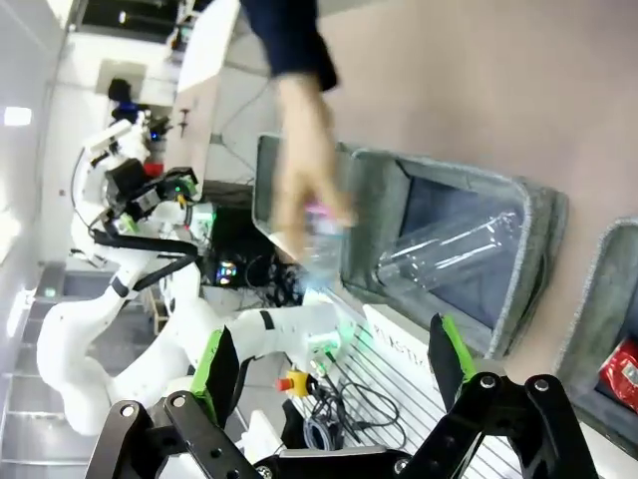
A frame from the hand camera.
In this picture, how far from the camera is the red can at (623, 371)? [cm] 23.5 centimeters or so.
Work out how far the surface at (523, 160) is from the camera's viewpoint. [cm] That's 36.7 centimeters.
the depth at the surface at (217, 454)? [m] Looks like 0.078 meters.
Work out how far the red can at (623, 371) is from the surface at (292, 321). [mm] Around 706 millimeters, point to point.
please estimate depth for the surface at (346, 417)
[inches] 31.9 inches.
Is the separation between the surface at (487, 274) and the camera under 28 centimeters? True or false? False
